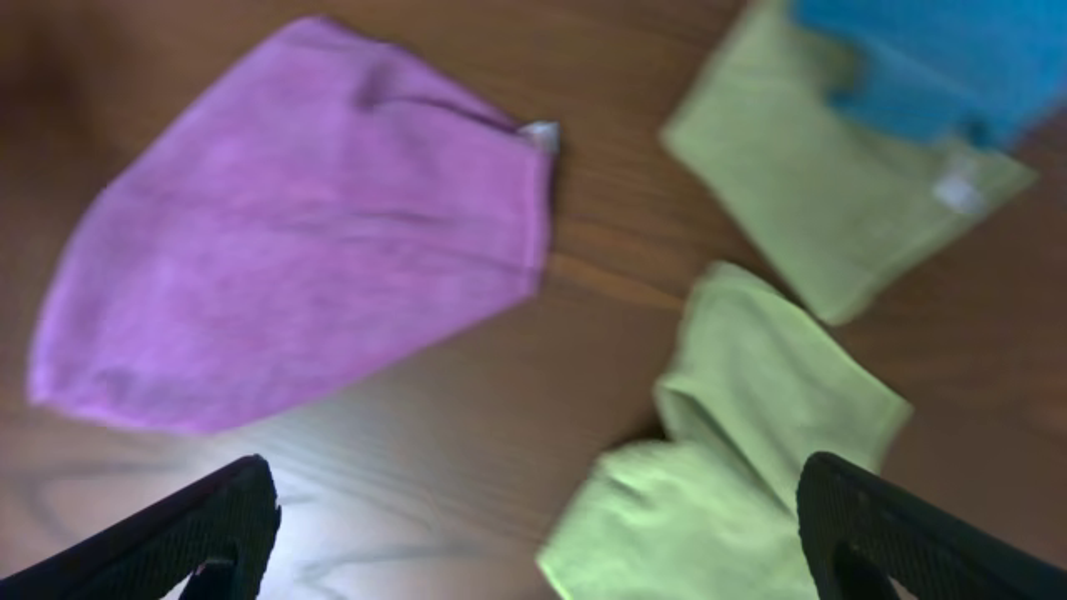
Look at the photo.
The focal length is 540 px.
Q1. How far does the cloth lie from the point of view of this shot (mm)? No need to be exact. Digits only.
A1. 353

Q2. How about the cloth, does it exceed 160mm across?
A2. yep

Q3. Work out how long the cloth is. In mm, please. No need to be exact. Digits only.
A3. 335

